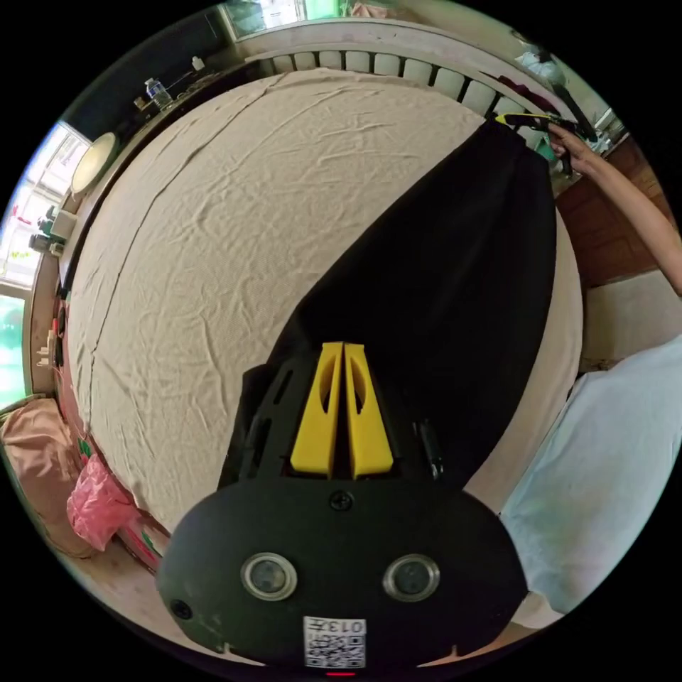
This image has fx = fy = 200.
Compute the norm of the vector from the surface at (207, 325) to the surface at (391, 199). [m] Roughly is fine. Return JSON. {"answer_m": 0.31}
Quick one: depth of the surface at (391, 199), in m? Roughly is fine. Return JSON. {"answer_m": 0.23}
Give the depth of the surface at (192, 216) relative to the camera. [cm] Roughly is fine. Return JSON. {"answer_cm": 24}
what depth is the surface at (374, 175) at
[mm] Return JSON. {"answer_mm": 235}
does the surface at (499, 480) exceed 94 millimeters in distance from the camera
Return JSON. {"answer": true}
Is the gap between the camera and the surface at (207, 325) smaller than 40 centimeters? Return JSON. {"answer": true}
